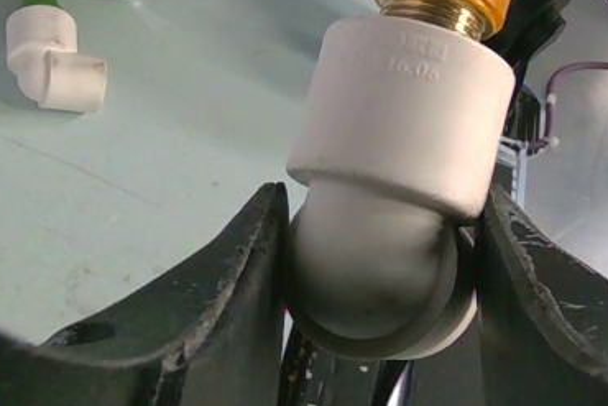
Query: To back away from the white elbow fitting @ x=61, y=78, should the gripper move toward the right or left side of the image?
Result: right
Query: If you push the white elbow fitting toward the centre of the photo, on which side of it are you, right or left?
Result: left
